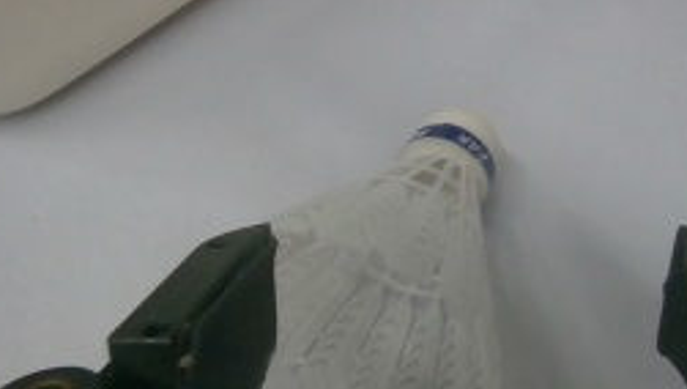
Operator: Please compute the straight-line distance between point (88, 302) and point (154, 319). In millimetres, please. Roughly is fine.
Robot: around 114 millimeters
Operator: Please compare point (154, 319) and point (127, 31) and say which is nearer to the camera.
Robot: point (154, 319)
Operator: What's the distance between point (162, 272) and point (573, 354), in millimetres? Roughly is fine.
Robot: around 114 millimeters
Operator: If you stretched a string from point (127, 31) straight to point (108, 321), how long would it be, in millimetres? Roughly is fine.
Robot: around 96 millimeters
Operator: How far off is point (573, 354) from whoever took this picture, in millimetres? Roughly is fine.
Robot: around 142 millimeters
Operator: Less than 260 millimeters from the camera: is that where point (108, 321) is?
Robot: yes
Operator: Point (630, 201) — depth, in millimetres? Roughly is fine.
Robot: around 161 millimeters
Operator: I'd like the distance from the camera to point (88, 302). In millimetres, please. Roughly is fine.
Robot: around 171 millimeters
